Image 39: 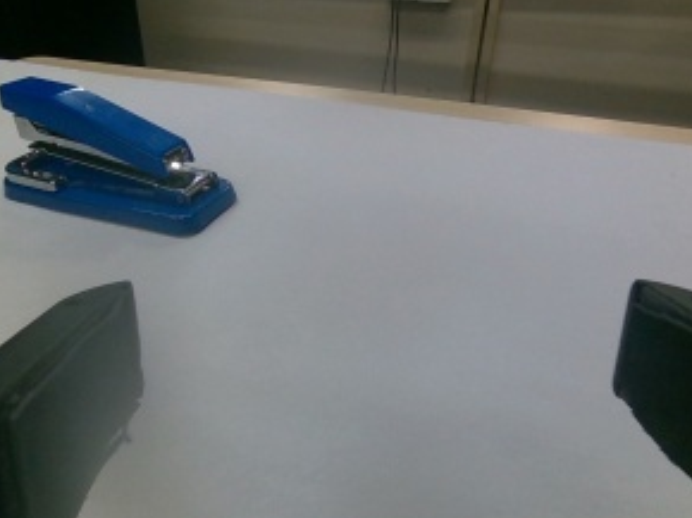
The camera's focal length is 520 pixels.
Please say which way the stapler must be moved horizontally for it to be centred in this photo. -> Right
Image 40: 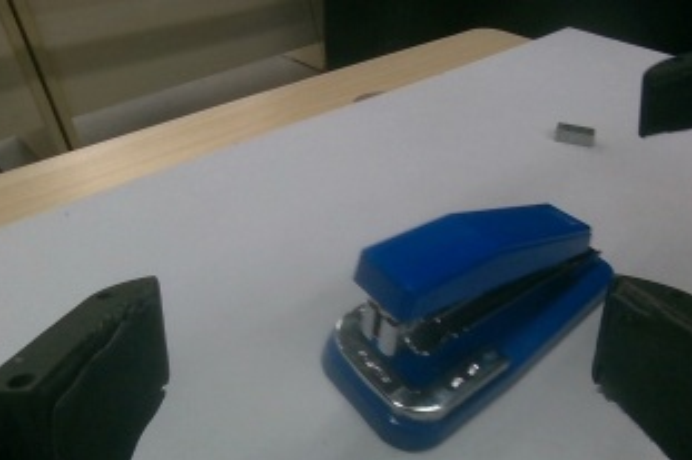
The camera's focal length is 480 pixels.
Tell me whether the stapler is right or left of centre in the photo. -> Right
